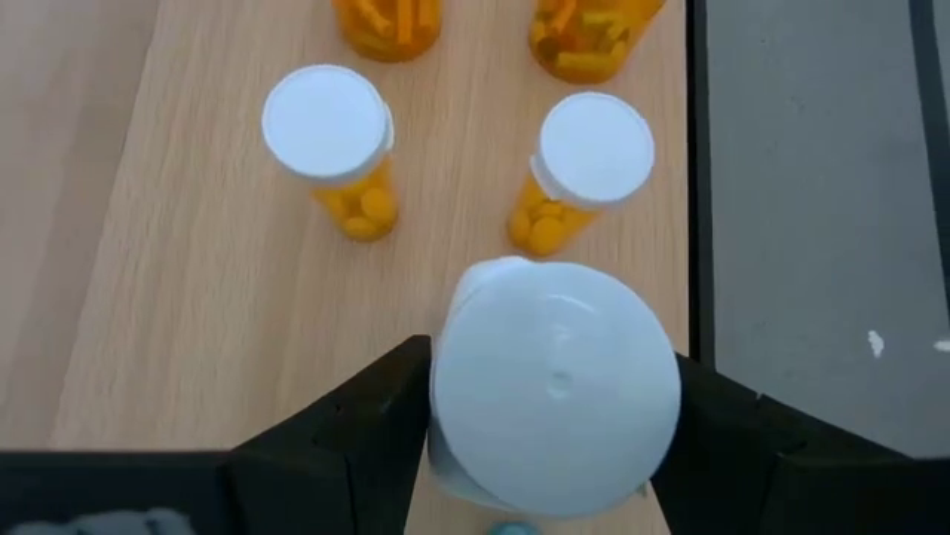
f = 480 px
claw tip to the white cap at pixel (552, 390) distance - 1.3 in
